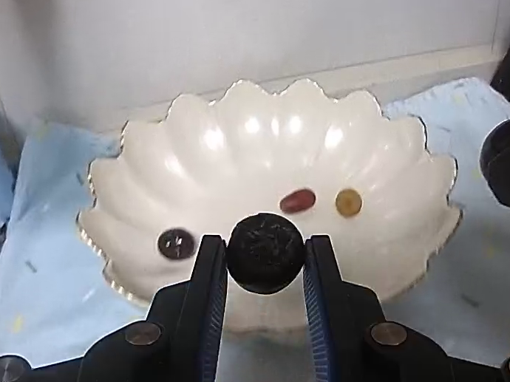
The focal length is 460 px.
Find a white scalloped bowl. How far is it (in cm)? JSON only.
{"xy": [270, 141], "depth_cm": 44.3}
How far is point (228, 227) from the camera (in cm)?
37.5
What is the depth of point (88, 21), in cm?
38.5
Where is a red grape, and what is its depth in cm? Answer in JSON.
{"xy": [298, 200], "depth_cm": 37.8}
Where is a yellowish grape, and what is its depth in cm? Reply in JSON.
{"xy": [349, 200], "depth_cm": 36.7}
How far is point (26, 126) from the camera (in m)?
0.415
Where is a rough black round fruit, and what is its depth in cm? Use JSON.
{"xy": [267, 241], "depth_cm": 12.0}
